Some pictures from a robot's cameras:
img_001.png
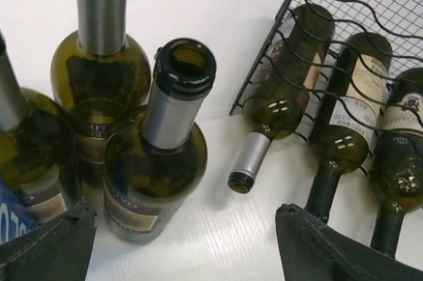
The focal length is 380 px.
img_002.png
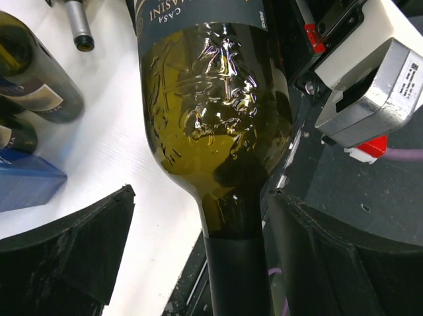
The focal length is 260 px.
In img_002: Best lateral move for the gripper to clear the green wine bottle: right.
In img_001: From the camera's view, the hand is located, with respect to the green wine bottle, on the left.
